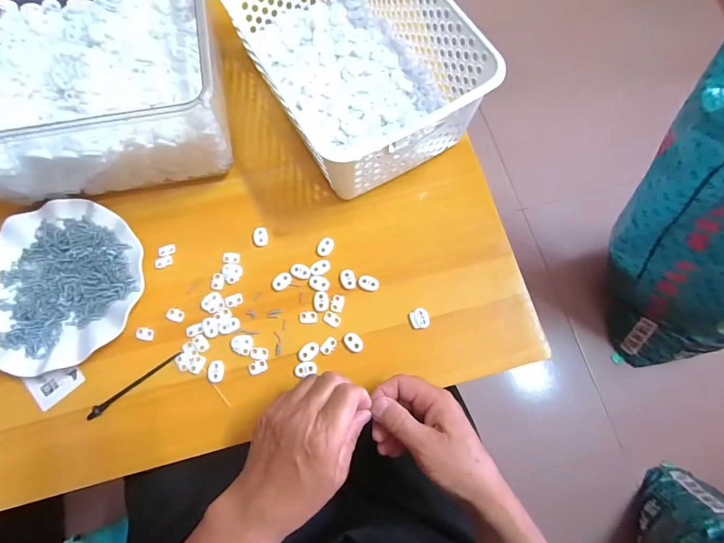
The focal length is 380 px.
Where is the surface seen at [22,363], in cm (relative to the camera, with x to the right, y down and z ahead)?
(-34.0, 9.3, 39.0)

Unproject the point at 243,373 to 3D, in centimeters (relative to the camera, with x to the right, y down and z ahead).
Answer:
(-12.4, 10.8, 40.3)

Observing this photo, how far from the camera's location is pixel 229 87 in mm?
515

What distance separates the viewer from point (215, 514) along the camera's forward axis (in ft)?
0.958

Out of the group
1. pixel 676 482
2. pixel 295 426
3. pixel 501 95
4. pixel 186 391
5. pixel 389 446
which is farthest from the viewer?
pixel 501 95

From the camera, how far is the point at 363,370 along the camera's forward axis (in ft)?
1.326

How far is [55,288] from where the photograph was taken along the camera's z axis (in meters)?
0.425

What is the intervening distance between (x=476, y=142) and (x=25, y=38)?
93.9 centimetres

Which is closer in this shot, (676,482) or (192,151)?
(192,151)

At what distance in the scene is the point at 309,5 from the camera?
0.525 m

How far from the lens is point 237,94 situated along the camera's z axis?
51.2 cm

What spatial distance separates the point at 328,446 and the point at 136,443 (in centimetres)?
22.1

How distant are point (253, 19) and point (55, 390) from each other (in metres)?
0.493

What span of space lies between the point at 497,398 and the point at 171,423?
0.946m

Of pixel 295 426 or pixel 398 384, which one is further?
pixel 398 384

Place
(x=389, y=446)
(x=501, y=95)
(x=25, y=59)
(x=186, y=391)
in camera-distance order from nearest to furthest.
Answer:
(x=389, y=446) → (x=186, y=391) → (x=25, y=59) → (x=501, y=95)

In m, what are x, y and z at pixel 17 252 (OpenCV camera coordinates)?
(-0.383, -0.020, 0.437)

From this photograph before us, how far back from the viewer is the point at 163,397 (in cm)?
39.2

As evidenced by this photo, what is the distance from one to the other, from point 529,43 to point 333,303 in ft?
6.225

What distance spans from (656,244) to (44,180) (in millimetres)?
899

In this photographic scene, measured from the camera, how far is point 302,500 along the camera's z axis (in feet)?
0.923

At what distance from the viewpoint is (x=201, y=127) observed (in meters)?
0.387

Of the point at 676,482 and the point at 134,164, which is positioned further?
the point at 676,482
